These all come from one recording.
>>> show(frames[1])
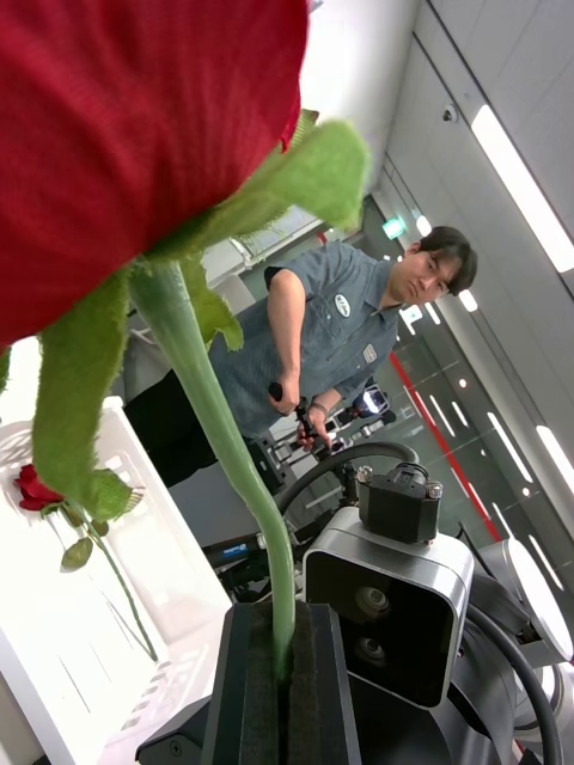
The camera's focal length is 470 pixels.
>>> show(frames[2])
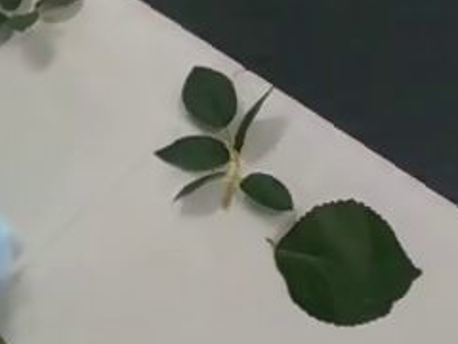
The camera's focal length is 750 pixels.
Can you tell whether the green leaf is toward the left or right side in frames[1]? left
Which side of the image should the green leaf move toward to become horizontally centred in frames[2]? left
